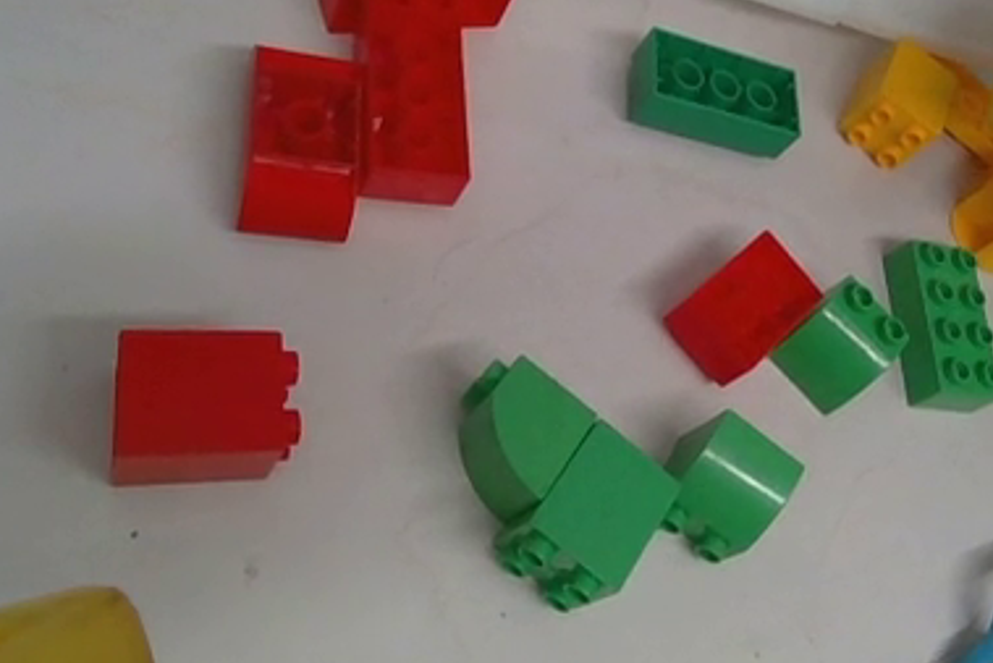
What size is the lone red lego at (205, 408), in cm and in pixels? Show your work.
Physical span ≈ 3.9 cm
Endpoints: (205, 328), (205, 480)
Apparent span = 480 - 328 = 152 px
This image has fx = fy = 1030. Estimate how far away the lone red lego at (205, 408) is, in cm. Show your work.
Depth = focal length * physical span / apparent span = 1030 * 3.9 / 152 = 26.4 cm
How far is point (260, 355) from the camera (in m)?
0.262
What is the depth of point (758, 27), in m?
0.443
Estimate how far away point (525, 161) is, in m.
0.361
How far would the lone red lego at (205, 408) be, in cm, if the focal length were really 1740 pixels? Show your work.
Depth = focal length * physical span / apparent span = 1740 * 3.9 / 152 = 44.6 cm
